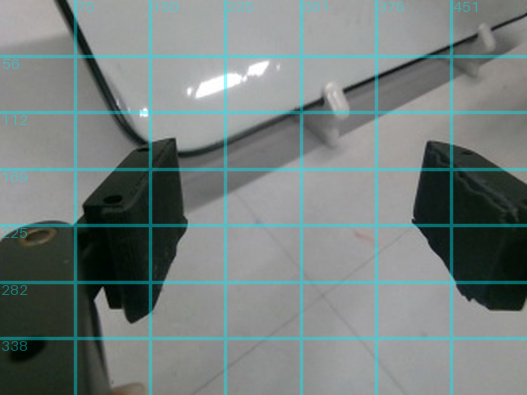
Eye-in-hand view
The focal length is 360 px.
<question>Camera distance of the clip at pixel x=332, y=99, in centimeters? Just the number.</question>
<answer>20.5</answer>
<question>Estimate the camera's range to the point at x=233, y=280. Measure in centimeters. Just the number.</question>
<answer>16.7</answer>
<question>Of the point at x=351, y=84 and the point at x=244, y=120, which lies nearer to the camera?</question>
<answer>point at x=244, y=120</answer>
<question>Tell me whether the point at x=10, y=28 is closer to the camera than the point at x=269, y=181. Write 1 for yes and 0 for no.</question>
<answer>0</answer>
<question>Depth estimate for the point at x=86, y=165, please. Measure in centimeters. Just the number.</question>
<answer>20.3</answer>
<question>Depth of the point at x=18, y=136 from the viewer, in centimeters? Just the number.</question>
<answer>21.3</answer>
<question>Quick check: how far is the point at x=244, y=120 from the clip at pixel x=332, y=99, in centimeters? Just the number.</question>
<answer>5.6</answer>
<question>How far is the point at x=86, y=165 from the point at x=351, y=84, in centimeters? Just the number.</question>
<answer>16.2</answer>
